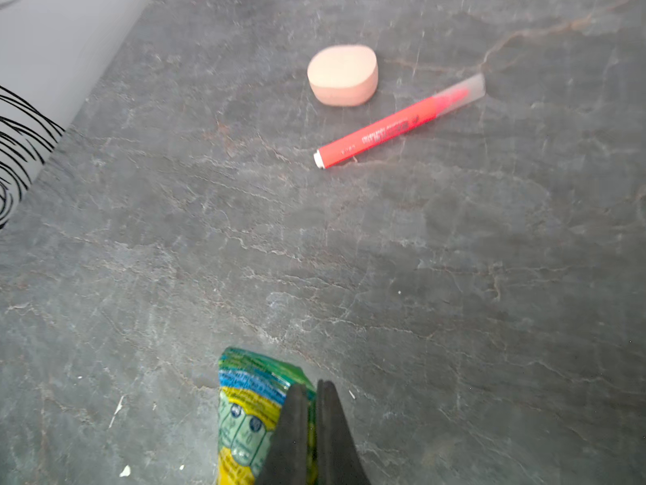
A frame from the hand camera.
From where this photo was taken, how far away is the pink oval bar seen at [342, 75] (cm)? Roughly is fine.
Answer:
22 centimetres
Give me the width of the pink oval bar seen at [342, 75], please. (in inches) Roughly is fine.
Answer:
2 inches
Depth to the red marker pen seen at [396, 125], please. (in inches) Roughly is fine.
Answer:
8 inches
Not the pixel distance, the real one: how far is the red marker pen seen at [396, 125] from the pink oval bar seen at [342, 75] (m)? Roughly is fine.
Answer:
0.06 metres
